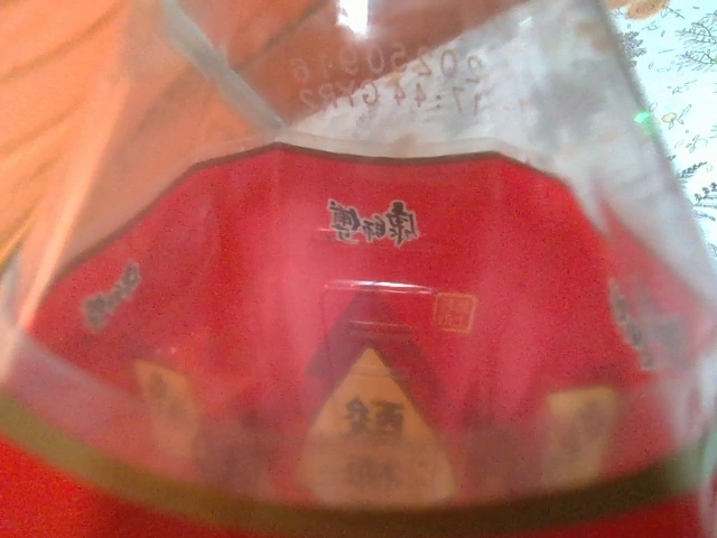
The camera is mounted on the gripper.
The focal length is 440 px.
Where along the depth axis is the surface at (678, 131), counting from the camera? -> The surface at (678, 131) sits about 10.7 in away.
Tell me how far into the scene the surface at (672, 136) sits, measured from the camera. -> That's 10.7 in.
